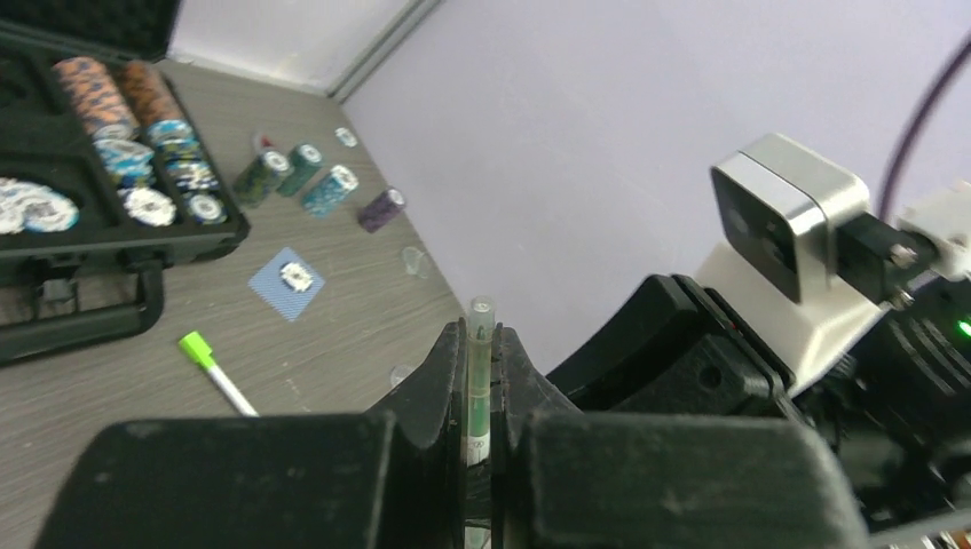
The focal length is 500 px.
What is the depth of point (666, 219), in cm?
72.1
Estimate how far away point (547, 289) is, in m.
0.804
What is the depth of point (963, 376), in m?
0.166
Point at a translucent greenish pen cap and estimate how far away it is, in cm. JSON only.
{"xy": [194, 345], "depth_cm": 42.6}
